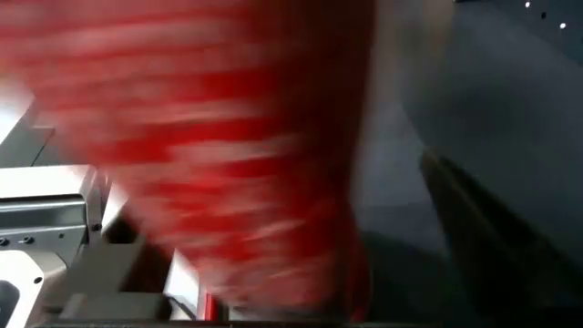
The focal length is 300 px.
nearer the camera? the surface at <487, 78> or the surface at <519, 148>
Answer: the surface at <519, 148>
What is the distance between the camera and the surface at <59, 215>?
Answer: roughly 0.36 metres
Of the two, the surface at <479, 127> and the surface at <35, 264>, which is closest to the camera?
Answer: the surface at <479, 127>
